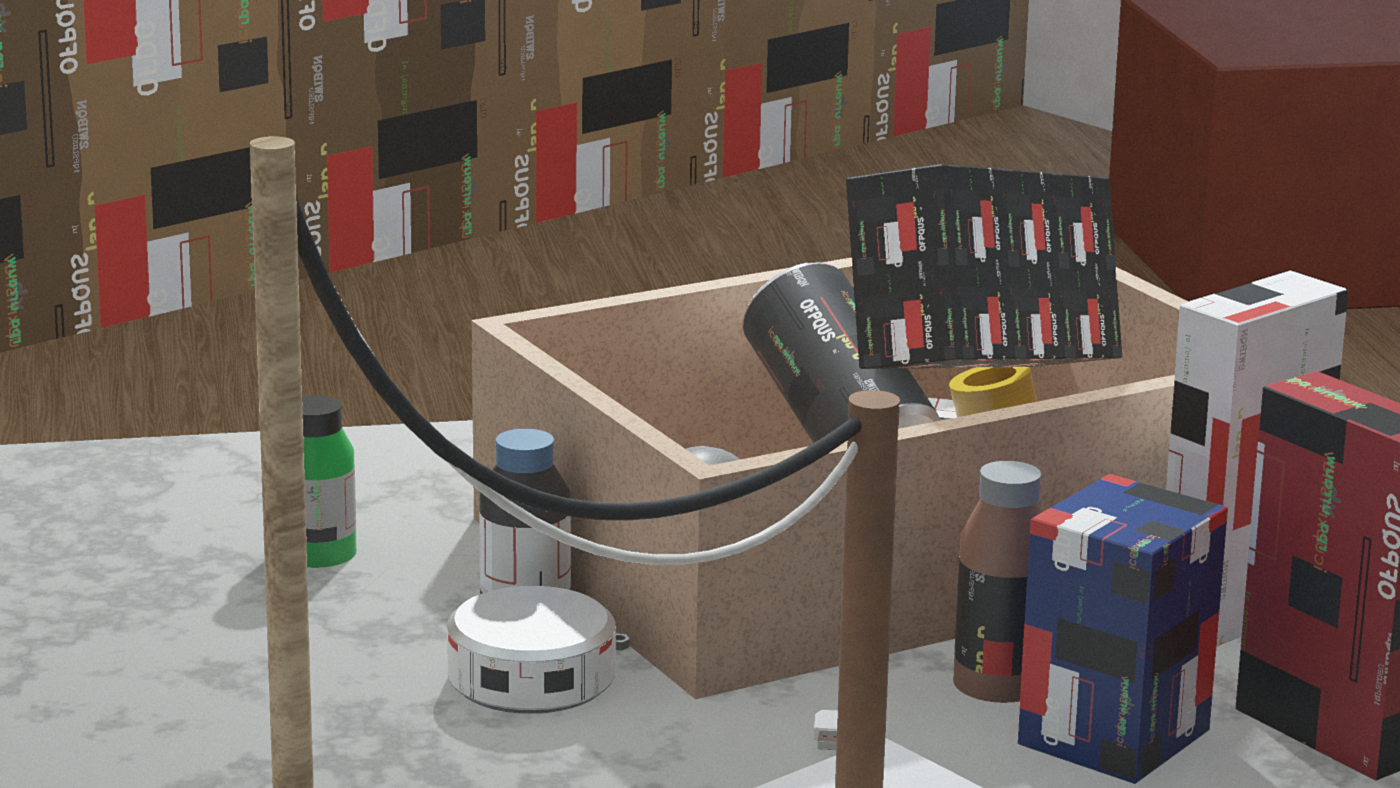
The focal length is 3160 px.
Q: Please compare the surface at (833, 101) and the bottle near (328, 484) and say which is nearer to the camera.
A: The bottle near (328, 484).
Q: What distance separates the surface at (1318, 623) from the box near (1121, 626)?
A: 0.11 m.
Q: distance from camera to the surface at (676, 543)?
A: 1.58 m.
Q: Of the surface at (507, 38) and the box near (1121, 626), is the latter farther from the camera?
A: No.
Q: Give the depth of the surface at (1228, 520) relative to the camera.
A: 1.63 m.
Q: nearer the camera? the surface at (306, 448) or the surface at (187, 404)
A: The surface at (306, 448).
